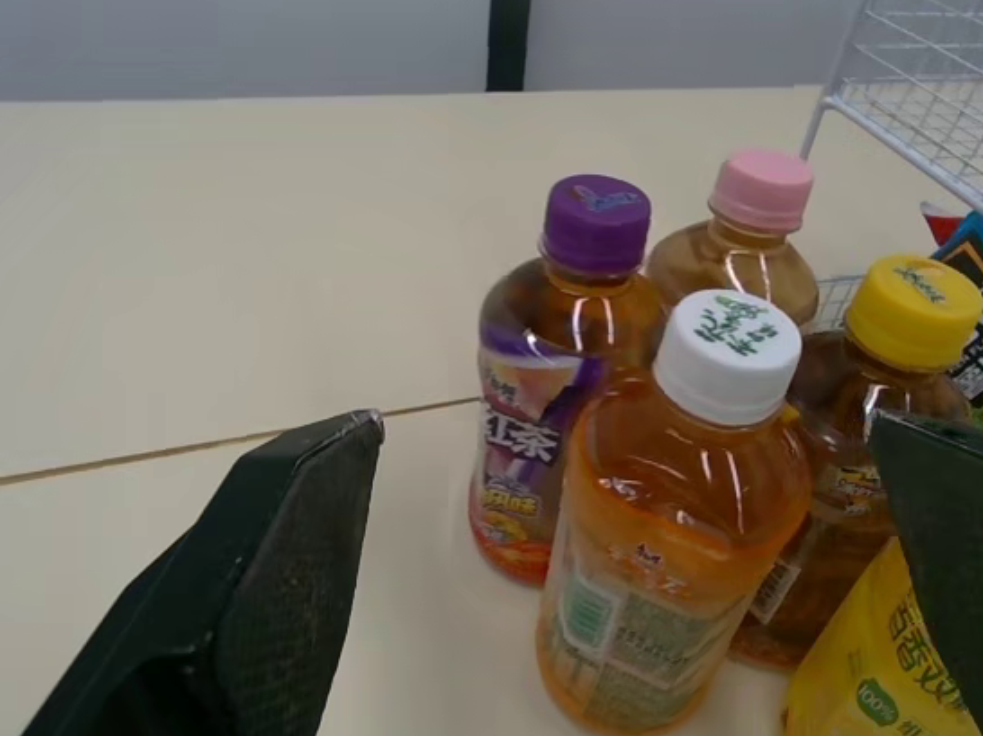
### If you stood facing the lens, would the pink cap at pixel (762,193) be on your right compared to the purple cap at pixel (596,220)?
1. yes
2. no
2.

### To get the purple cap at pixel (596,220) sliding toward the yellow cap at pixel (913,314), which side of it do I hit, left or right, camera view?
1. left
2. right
1.

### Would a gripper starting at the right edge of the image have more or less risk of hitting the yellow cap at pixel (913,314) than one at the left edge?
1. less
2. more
2.

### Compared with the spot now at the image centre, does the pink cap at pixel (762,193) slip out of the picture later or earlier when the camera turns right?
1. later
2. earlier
1.

